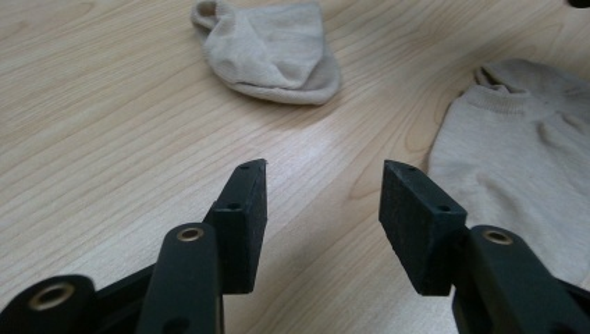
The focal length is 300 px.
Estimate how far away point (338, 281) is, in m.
0.128
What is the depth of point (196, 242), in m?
0.065
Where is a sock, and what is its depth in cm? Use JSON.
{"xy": [269, 56], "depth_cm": 16.8}
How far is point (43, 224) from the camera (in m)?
0.130
